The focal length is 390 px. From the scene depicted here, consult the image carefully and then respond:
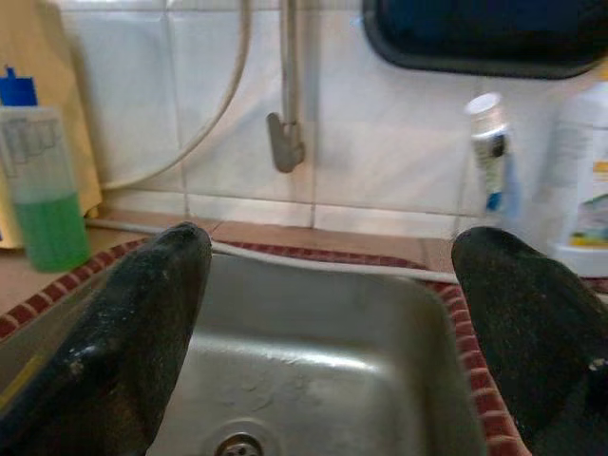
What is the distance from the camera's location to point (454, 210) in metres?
0.495

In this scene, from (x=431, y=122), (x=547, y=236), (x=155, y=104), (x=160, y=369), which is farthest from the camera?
(x=155, y=104)

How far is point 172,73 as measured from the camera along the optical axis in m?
0.501

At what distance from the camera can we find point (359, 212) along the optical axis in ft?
1.699

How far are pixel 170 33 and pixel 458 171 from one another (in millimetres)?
407

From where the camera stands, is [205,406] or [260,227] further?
[260,227]

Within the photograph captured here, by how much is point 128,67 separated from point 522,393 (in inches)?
22.48

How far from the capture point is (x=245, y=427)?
0.432 m

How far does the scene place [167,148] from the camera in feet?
1.765

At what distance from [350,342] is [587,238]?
0.290 meters

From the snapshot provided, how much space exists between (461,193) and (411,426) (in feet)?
0.926

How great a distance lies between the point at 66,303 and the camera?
40.2cm

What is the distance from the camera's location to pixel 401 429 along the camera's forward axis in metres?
0.410

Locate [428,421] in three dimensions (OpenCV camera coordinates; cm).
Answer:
(12.7, 19.6, 37.6)

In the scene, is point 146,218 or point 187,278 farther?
point 146,218

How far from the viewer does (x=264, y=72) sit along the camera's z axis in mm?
477

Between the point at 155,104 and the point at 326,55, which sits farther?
the point at 155,104

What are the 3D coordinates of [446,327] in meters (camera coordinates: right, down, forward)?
(0.138, 0.098, 0.362)

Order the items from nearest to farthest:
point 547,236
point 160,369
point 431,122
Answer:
point 160,369 → point 547,236 → point 431,122

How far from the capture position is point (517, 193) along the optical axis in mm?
373

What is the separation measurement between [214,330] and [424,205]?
0.329 meters

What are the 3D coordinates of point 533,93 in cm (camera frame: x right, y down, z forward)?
(26.4, -14.9, 42.9)

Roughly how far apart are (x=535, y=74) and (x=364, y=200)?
0.782 ft
